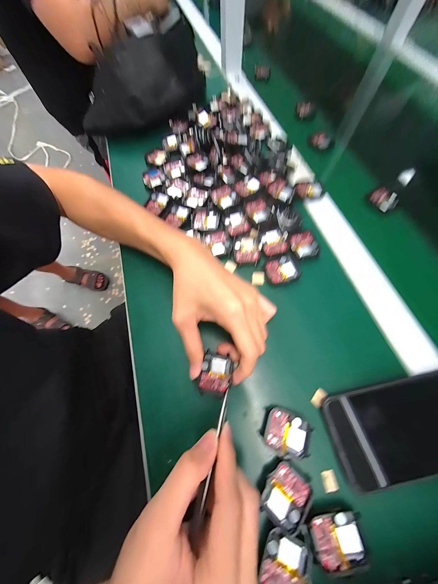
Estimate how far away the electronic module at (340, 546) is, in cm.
16.4
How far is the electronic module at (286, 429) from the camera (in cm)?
19.5
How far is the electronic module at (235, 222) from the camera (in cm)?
29.5
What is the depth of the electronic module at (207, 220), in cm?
30.0
